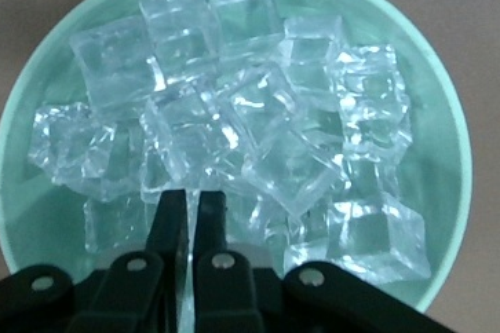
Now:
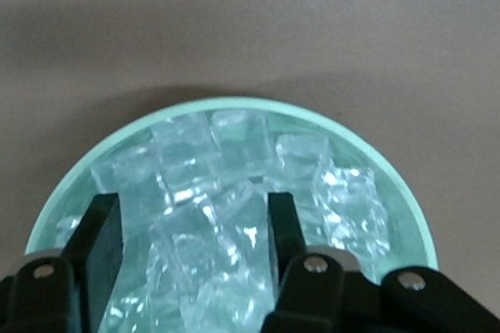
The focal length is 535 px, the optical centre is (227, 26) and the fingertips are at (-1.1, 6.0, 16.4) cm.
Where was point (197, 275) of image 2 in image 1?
[196, 162]
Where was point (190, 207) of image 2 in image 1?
[186, 90]
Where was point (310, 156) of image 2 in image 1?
[321, 37]
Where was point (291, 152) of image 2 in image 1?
[299, 35]
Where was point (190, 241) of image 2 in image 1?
[187, 129]
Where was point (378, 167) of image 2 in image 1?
[403, 31]
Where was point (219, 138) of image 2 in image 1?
[218, 16]
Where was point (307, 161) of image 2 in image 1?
[318, 43]
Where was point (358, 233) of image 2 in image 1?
[377, 113]
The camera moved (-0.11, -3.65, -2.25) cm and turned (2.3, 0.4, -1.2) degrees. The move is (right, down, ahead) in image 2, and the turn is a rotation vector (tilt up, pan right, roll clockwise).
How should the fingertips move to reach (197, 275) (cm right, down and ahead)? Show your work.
In image 1: (196, 162)
Lens distortion: small
Without the rotation = (196, 162) rotated by (-2.3, -0.4, 1.2) degrees = (189, 184)
Parallax in y = 184 − 275 = -91 px
Pixels from centre = 184 − 26 = 158 px
Depth = (focal length × move down − pixels from centre × move ahead) ÷ parallax = (535 × (-3.65) − 158 × (-2.25)) ÷ (-91) = (-1952.75 − (-355.5)) ÷ (-91) = -1597.25 ÷ (-91) = 17.6 cm
Right of the camera = (x − centre x) × depth ÷ focal length = (197 − 227) × 17.6 ÷ 535 = -1.0 cm
Down from the camera = (y − centre y) × depth ÷ focal length = (275 − 26) × 17.6 ÷ 535 = 8.2 cm
From the fingertips = (right, down, depth) − fingertips = (-1.0, 8.2, 17.6) − (-1.1, 6.0, 16.4) = (0.1, 2.2, 1.2) cm
Between the fingers? no
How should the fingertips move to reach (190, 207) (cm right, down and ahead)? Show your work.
In image 1: (186, 90)
Lens distortion: small
Without the rotation = (186, 90) rotated by (-2.3, -0.4, 1.2) degrees = (180, 111)
Parallax in y = 111 − 207 = -96 px
Pixels from centre = 111 − 26 = 85 px
Depth = (focal length × move down − pixels from centre × move ahead) ÷ parallax = (535 × (-3.65) − 85 × (-2.25)) ÷ (-96) = (-1952.75 − (-191.25)) ÷ (-96) = -1761.5 ÷ (-96) = 18.3 cm
Right of the camera = (x − centre x) × depth ÷ focal length = (190 − 227) × 18.3 ÷ 535 = -1.3 cm
Down from the camera = (y − centre y) × depth ÷ focal length = (207 − 26) × 18.3 ÷ 535 = 6.2 cm
From the fingertips = (right, down, depth) − fingertips = (-1.3, 6.2, 18.3) − (-1.1, 6.0, 16.4) = (-0.2, 0.2, 1.9) cm
Between the fingers? no
